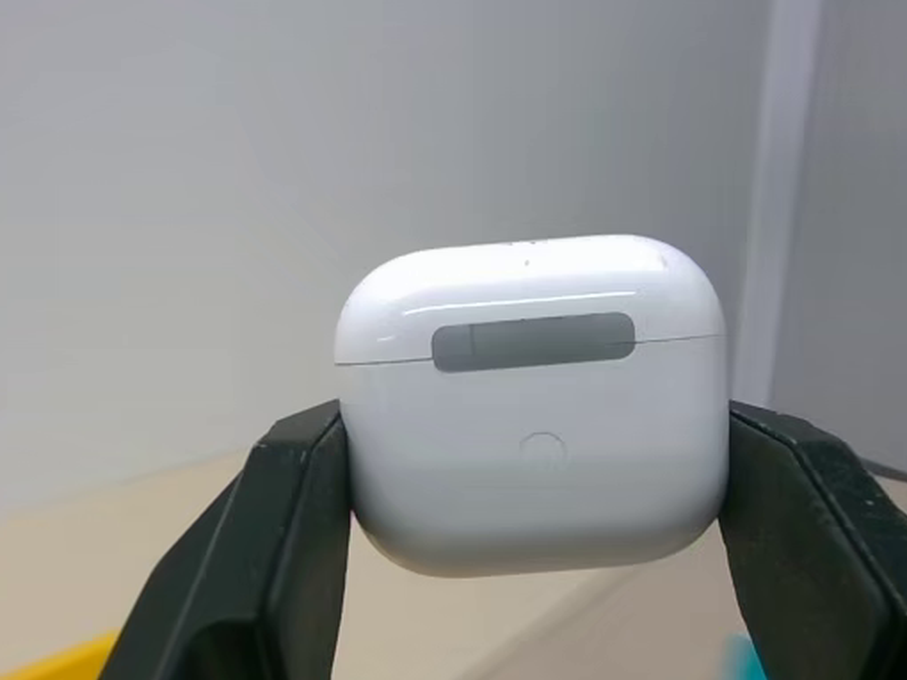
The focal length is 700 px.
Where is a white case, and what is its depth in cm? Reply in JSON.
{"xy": [536, 385], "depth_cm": 8.6}
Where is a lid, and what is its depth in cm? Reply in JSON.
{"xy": [420, 294], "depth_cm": 8.5}
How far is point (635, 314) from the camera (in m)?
0.084
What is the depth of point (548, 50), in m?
0.814
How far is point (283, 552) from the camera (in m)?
0.065
